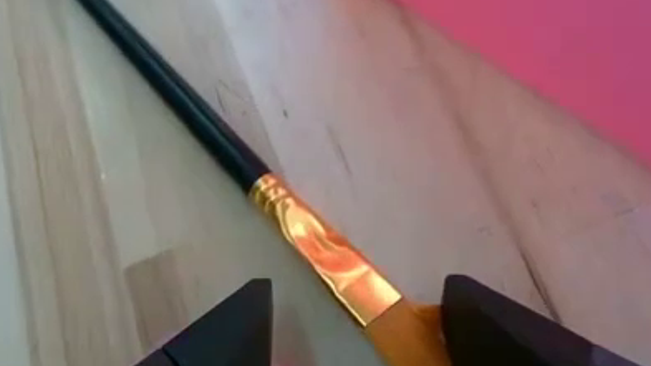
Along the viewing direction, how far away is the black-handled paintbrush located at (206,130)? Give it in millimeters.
~128 mm
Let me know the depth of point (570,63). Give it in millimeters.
~122 mm
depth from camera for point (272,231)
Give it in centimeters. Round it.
~12 cm
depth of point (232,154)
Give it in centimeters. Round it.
~12 cm
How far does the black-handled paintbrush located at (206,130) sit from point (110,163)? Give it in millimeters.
~27 mm
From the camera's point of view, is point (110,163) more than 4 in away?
Yep
